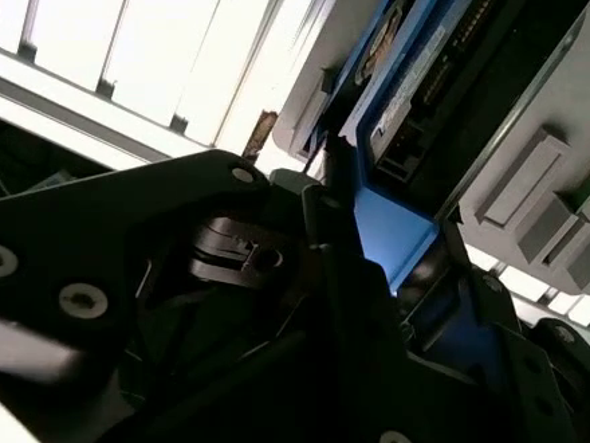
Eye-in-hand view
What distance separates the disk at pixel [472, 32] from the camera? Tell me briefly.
Somewhere near 118 millimeters.
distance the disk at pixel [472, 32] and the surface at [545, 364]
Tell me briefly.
Approximately 73 millimeters.
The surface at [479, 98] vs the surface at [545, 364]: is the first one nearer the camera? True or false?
False
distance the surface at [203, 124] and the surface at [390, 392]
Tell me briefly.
Straight line: 232 millimeters.
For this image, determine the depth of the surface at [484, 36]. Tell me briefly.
116 millimeters, roughly.
